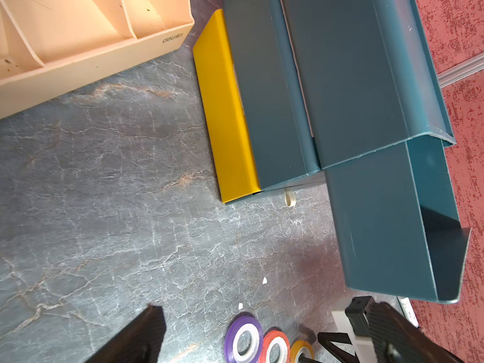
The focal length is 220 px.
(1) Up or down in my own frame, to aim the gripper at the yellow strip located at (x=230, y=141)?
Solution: Up.
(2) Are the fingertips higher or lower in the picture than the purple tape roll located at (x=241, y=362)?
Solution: Higher.
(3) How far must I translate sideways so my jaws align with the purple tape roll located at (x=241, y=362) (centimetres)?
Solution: Left 3.0 cm.
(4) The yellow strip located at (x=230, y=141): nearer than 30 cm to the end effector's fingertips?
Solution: Yes.
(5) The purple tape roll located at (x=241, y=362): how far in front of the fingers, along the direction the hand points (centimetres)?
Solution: 7.9 cm.
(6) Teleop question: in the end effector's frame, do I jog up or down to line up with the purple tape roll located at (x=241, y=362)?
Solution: Down.
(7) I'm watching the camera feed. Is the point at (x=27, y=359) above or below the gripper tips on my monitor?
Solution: Below.
